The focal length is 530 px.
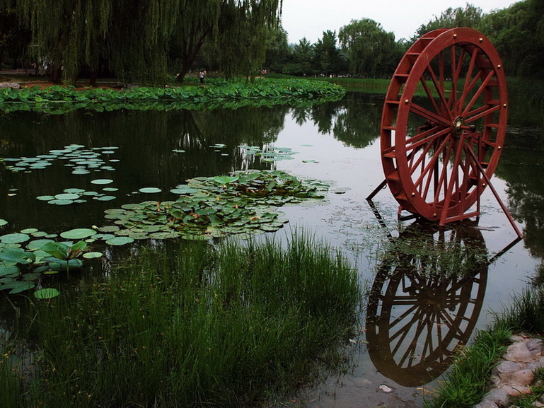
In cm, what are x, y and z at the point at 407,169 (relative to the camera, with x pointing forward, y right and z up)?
(544, 139, 36)

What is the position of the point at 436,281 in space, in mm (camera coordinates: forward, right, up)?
(4487, 1395, -659)

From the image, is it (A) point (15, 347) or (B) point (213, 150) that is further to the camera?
(B) point (213, 150)

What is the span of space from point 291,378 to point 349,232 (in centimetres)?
290

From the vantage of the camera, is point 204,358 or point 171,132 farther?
point 171,132

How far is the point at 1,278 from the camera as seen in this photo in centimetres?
388

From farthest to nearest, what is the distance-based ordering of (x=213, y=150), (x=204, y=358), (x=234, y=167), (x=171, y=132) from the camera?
(x=171, y=132), (x=213, y=150), (x=234, y=167), (x=204, y=358)

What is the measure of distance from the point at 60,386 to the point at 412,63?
4.66 meters

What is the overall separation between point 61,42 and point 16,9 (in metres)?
4.32

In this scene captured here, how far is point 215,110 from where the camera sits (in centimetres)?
1854

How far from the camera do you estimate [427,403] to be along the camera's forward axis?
2697 mm

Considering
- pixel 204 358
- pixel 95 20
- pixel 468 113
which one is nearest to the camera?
pixel 204 358

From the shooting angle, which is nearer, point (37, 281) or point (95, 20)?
point (37, 281)

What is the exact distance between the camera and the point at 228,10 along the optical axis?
79.3 ft

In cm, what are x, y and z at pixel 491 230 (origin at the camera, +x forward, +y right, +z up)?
(603, 249, -30)

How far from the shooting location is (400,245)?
5.32 m

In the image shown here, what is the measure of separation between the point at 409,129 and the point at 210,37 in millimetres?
12462

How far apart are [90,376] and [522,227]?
5.24m

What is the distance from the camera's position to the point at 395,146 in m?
5.47

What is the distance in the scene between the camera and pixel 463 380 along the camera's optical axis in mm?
2784

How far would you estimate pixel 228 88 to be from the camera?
82.8ft

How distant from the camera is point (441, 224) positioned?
5.74m

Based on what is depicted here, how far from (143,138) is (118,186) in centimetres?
471
